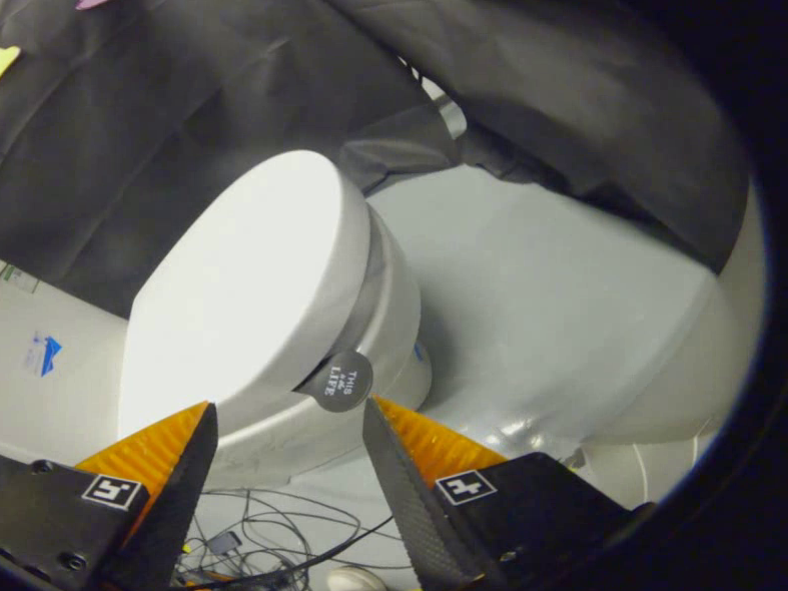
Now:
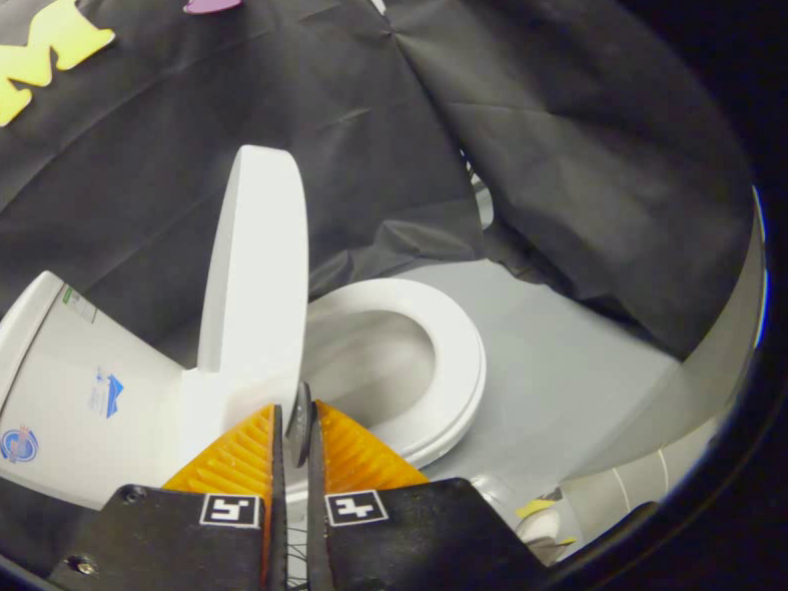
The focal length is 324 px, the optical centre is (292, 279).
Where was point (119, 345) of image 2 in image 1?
[61, 308]
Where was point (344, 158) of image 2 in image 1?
[277, 89]
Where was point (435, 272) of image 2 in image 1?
[409, 187]
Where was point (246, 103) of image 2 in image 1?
[164, 66]
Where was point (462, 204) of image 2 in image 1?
[419, 111]
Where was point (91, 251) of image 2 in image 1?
[60, 231]
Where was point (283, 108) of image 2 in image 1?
[202, 60]
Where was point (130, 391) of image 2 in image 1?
[68, 349]
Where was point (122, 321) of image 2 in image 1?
[109, 294]
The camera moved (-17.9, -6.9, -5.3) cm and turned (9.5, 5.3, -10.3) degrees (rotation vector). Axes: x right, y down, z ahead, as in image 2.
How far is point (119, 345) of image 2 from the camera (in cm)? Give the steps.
In image 1: (61, 308)
Lens distortion: too large to triangulate
Depth by eye ≈ 46.7 cm
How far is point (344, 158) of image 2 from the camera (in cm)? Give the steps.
In image 1: (277, 89)
Lens distortion: too large to triangulate
Depth by eye ≈ 91.9 cm
